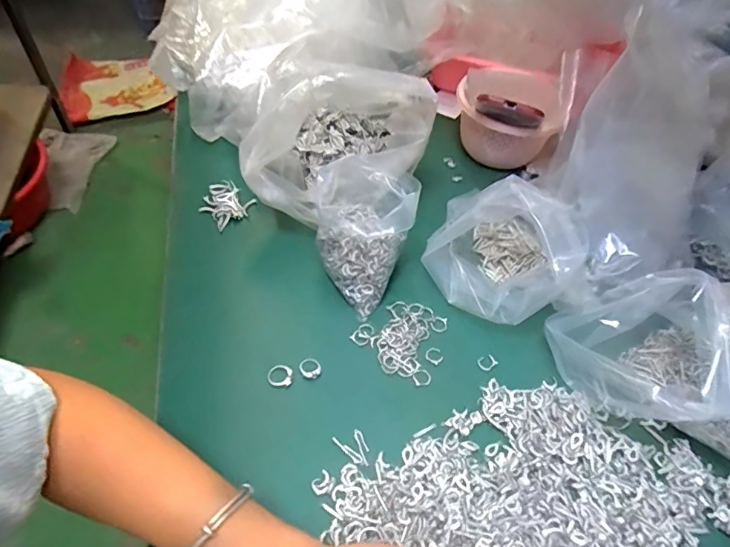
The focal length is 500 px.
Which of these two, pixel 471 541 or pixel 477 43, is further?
pixel 477 43

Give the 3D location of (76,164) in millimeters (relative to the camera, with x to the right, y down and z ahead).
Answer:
(-896, -337, 1542)

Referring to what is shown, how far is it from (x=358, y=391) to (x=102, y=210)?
52.87 inches

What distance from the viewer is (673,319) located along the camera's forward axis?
51.2cm

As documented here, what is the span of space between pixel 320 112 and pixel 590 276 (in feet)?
1.285

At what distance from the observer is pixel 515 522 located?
399 millimetres

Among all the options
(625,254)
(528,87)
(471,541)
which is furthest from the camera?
(528,87)

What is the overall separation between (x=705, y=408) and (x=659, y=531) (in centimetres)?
11.6

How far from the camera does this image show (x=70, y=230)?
1.438 metres

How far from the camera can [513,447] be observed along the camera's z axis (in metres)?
0.443

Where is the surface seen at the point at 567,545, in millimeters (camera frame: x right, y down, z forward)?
(159, 214, 390)

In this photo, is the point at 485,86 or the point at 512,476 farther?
the point at 485,86

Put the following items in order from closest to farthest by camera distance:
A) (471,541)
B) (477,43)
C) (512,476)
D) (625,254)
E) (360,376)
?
(471,541) → (512,476) → (360,376) → (625,254) → (477,43)

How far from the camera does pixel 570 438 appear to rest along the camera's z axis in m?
0.446

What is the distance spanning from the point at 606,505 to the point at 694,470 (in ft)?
0.334

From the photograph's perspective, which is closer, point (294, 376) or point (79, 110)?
point (294, 376)

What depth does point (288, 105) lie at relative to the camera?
47.9 centimetres

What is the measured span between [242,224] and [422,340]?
252 millimetres

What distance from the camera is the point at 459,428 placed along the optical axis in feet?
1.478

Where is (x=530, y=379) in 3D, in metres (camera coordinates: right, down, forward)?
(0.162, 0.104, 0.488)

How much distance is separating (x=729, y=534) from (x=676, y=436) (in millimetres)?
83

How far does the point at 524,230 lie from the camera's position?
1.968 feet

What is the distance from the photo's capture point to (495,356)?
50.3cm
